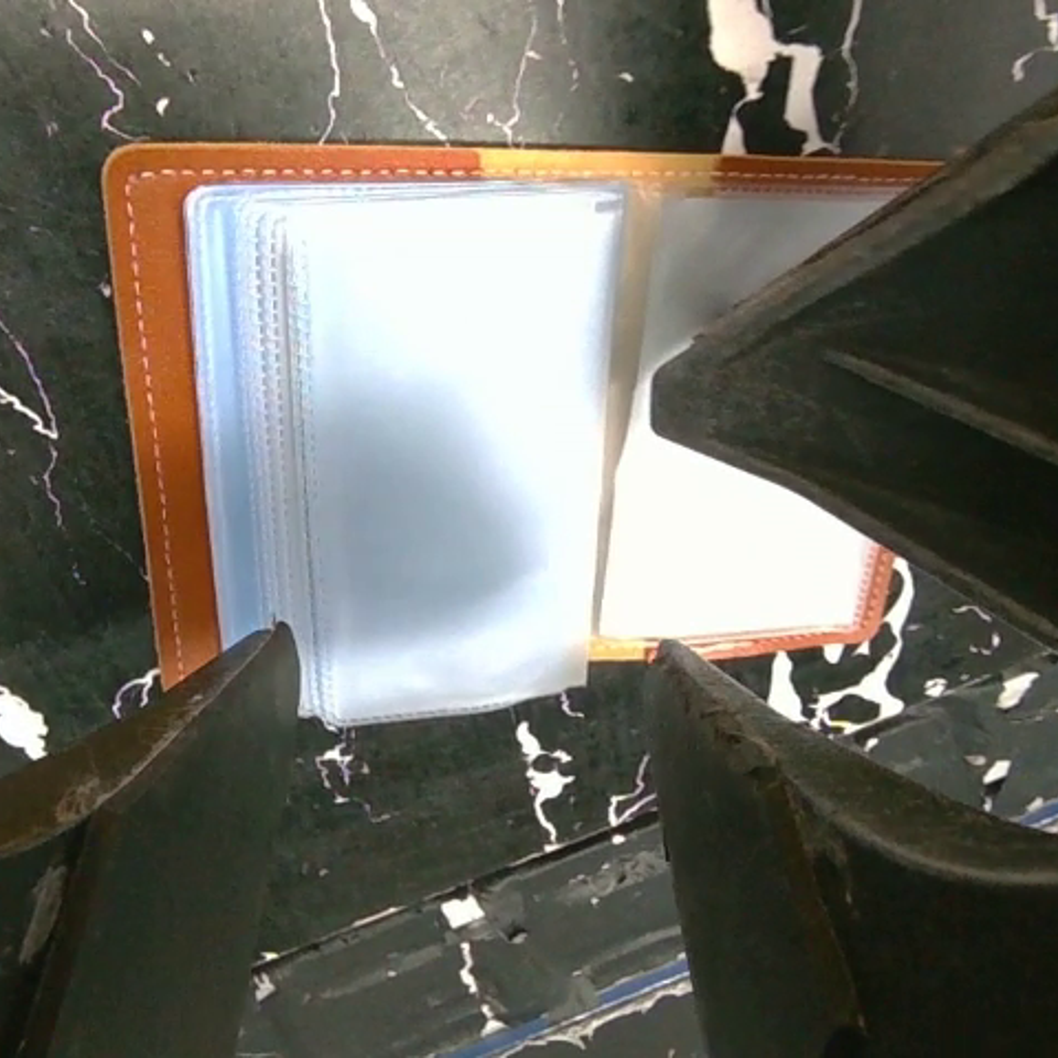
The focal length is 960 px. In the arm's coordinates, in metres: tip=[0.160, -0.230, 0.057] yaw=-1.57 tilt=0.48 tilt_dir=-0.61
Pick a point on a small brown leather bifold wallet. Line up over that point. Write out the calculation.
Small brown leather bifold wallet: at (408, 309)
Going straight down, the gripper lands at: (423, 567)
Gap right in the picture ≈ -0.001 m
Gap up in the picture ≈ 0.046 m
Picture right, in the arm's axes = (cos(yaw), sin(yaw)) = (cos(-1.57), sin(-1.57)) = (0.001, -1.000)
Picture up, in the arm's axes = (-sin(yaw), cos(yaw)) = (1.000, 0.001)
Move = gap right × picture right + gap up × picture up = -0.001 × (0.001, -1.000) + 0.046 × (1.000, 0.001) = (0.046, 0.001) m
New position = tip + move = (0.160, -0.230) + (0.046, 0.001) = (0.206, -0.229) m
Distance to move = √(0.046² + 0.001²) = 0.046 m
Lined up to begin with (within 0.02 m)? 0.046 ≥ 0.02, so no
